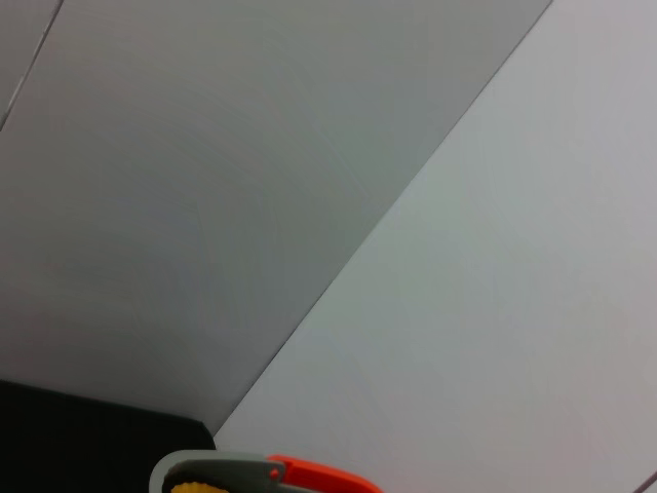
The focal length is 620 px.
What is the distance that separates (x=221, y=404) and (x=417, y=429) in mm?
314

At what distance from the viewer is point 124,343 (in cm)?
73.1

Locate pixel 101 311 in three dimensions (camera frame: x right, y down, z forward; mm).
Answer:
(-261, 71, 699)

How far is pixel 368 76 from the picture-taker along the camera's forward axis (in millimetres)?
631

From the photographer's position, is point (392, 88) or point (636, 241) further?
point (392, 88)

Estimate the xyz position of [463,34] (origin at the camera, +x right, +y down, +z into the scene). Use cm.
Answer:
(12.9, -21.5, 63.1)

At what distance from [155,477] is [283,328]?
344mm

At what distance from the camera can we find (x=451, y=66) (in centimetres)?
64.7

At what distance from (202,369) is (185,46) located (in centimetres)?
40.0

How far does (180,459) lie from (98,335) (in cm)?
28.7

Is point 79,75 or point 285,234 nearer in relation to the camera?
point 79,75

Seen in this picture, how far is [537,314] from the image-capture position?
0.558 m

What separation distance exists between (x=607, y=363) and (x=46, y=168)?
53.1 centimetres

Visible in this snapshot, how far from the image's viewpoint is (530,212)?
590 millimetres

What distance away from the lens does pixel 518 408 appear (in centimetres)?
54.9

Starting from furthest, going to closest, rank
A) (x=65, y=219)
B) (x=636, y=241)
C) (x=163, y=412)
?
(x=163, y=412) > (x=65, y=219) > (x=636, y=241)

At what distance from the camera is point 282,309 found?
769 mm

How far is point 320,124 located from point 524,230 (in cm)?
23.1

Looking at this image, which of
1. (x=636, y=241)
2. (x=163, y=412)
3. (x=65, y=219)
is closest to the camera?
(x=636, y=241)

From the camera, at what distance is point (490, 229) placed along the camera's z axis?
618 millimetres

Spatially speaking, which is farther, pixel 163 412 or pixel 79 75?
pixel 163 412

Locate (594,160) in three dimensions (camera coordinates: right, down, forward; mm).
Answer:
(230, -77, 556)

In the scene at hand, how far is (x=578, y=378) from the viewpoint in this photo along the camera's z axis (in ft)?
1.697
